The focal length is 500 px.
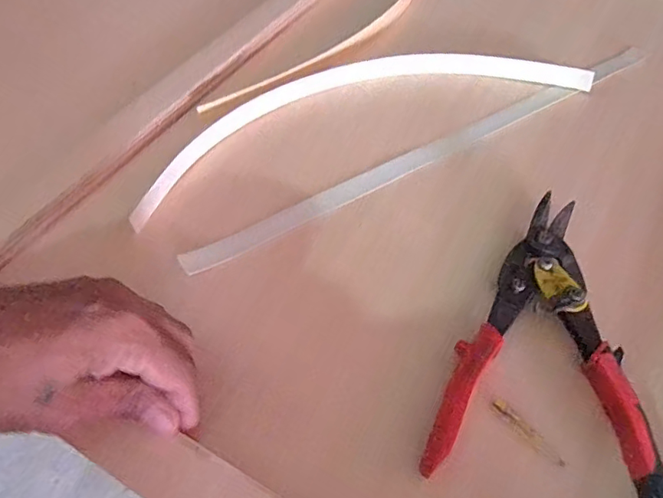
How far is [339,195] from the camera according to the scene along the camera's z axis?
0.433m

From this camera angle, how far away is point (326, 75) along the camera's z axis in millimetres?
504

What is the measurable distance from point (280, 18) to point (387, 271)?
0.369 meters

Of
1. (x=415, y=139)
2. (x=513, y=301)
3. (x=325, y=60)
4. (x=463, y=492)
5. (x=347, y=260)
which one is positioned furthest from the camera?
(x=325, y=60)

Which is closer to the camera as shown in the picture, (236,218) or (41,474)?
(236,218)

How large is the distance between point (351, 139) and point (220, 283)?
189 mm

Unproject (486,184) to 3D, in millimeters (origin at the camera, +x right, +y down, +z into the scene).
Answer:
(140, -59, 442)

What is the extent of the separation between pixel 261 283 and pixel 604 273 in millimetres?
263

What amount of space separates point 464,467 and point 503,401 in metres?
0.050

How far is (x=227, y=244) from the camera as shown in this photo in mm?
407

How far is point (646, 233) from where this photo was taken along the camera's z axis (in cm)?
39.8

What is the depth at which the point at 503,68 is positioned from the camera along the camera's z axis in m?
0.521

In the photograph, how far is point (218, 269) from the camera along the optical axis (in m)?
0.394

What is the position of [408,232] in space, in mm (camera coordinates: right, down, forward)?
(64, -14, 411)

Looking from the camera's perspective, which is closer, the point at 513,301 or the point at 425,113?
the point at 513,301

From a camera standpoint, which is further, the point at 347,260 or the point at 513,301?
the point at 347,260

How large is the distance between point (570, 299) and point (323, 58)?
1.177 ft

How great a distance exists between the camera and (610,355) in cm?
31.2

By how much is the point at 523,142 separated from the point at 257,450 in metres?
0.358

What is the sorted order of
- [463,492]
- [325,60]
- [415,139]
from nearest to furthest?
[463,492]
[415,139]
[325,60]

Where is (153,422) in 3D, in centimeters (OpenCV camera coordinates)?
(-10.5, 10.3, 30.1)

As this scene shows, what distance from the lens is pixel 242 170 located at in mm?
454

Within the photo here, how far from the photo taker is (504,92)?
50.5cm
